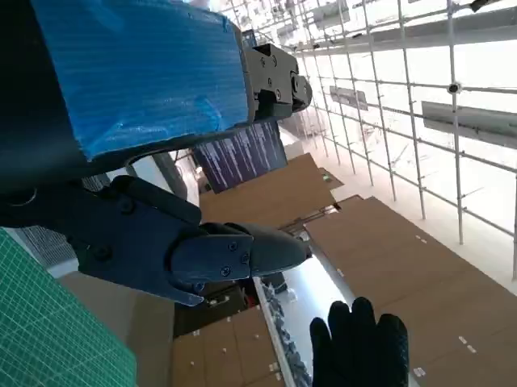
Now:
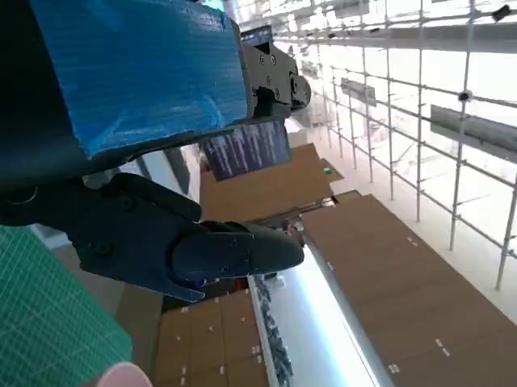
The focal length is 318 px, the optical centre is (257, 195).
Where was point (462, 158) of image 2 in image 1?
[460, 150]
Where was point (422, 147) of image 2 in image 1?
[419, 144]
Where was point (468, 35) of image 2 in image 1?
[449, 29]
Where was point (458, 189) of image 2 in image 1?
[460, 181]
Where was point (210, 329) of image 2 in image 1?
[224, 350]
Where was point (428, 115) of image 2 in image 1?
[420, 112]
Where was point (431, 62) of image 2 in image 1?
[417, 60]
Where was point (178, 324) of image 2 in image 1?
[191, 349]
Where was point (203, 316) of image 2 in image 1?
[216, 337]
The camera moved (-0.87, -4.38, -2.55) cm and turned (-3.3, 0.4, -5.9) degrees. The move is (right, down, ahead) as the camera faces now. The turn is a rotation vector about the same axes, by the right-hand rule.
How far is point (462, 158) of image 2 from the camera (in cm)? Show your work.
Match in image 1: (460, 150)
Lens distortion: small
Without the rotation = (460, 150) rotated by (3.3, -0.4, 5.9) degrees = (463, 153)
Parallax in y = 153 - 158 = -5 px, too small to triangulate
Depth by eye: about 283.6 cm
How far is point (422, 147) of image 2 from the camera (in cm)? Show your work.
Match in image 1: (419, 144)
Lens distortion: small
Without the rotation = (419, 144) rotated by (3.3, -0.4, 5.9) degrees = (423, 142)
Parallax in y = 142 - 147 = -5 px, too small to triangulate
Depth by eye: about 344.2 cm
